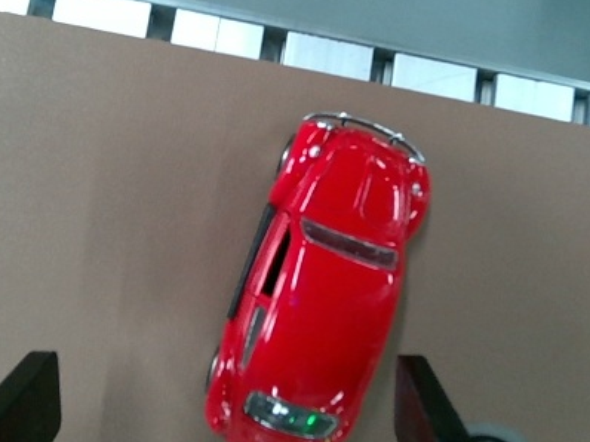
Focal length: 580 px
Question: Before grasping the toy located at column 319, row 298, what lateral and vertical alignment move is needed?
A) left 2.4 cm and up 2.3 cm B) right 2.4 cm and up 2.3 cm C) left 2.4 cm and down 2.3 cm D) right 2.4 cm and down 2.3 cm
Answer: B) right 2.4 cm and up 2.3 cm

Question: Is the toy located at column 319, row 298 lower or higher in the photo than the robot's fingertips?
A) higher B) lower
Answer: A) higher

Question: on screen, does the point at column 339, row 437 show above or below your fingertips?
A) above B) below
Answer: B) below

